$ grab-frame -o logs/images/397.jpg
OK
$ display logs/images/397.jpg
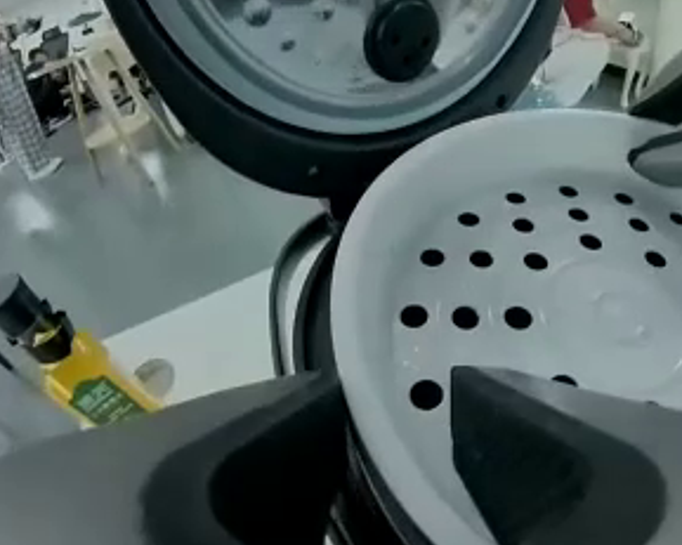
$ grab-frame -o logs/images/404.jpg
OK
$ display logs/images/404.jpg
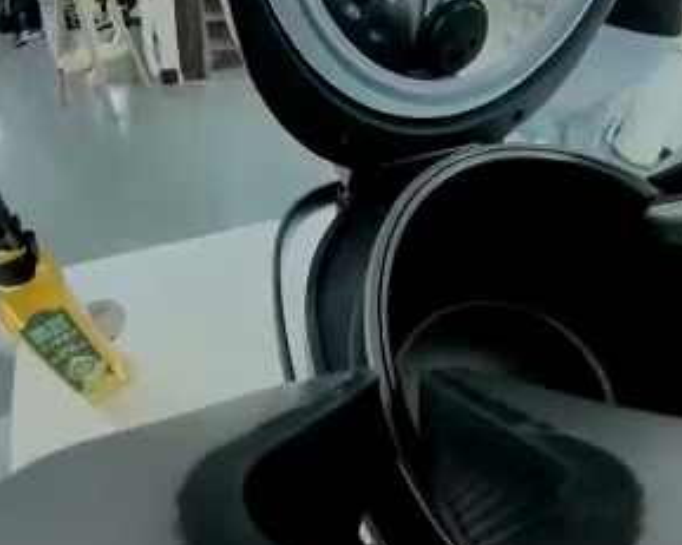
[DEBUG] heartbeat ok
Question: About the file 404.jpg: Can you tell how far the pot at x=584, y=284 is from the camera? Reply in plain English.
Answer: Judging by eye, the pot at x=584, y=284 is 0.187 meters from the camera.

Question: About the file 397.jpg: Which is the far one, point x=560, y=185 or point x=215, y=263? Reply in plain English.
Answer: Seen from the camera, of point x=560, y=185 and point x=215, y=263 the further one is point x=215, y=263.

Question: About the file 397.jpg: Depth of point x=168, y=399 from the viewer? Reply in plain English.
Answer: Point x=168, y=399 lies at roughly 0.355 meters from the camera.

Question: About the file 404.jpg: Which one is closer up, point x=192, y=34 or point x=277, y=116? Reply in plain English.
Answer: Of point x=192, y=34 and point x=277, y=116, the camera is closer to point x=277, y=116.

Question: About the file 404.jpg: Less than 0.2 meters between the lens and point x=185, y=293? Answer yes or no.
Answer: no

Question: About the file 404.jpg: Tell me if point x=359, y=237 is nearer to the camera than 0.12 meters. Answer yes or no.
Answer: no

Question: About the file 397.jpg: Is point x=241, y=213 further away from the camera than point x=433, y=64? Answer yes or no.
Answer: yes

